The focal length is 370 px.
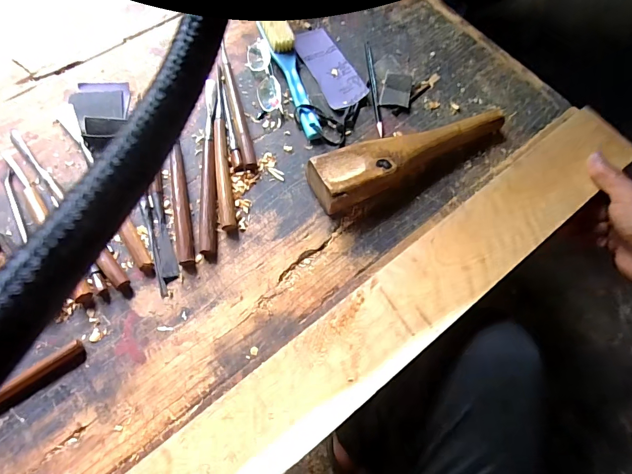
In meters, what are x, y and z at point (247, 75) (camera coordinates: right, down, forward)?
(-0.100, -0.234, 0.531)

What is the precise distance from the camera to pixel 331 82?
21.42 inches

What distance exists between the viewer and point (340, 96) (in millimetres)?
536

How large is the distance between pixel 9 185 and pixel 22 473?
321 mm

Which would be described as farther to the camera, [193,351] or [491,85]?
[491,85]

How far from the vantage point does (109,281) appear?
397 mm

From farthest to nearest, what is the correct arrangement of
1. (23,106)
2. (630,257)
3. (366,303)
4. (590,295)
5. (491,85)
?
(590,295) > (491,85) > (23,106) > (630,257) > (366,303)

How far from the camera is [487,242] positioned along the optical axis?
0.405 m

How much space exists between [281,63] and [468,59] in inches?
11.39

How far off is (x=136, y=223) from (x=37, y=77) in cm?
27.9

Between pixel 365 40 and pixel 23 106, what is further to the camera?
pixel 365 40

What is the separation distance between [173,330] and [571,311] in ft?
3.192

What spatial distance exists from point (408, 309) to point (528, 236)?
155 mm

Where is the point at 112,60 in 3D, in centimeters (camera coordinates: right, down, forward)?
(-29.6, -25.7, 51.3)

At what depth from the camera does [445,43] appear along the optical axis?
60.5 centimetres

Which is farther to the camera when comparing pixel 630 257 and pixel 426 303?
pixel 630 257

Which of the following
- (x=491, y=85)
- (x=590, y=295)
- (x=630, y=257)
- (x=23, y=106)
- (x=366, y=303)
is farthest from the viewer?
(x=590, y=295)

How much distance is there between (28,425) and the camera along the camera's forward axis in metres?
0.342

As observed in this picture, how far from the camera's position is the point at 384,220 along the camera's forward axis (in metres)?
0.478

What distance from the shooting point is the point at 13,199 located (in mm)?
418

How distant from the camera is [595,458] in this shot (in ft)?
2.809

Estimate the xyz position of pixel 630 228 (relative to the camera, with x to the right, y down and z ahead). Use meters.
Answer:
(0.313, -0.009, 0.409)

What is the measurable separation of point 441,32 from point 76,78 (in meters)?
0.556
